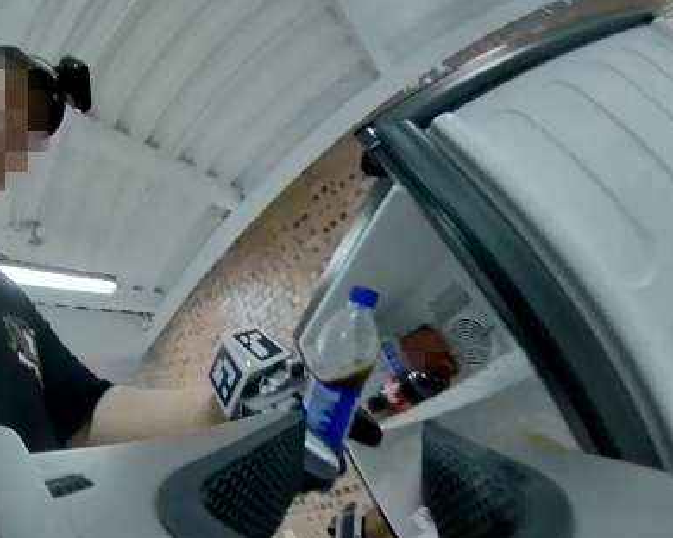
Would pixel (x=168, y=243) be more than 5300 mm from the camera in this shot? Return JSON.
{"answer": false}

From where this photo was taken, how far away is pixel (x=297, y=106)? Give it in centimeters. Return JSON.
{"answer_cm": 173.5}

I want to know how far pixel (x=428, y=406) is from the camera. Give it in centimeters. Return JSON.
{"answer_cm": 31.8}

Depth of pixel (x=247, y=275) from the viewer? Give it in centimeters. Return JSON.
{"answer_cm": 191.0}

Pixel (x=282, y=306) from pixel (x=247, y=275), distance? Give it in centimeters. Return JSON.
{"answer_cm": 44.6}

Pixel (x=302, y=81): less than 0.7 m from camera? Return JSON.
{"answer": false}

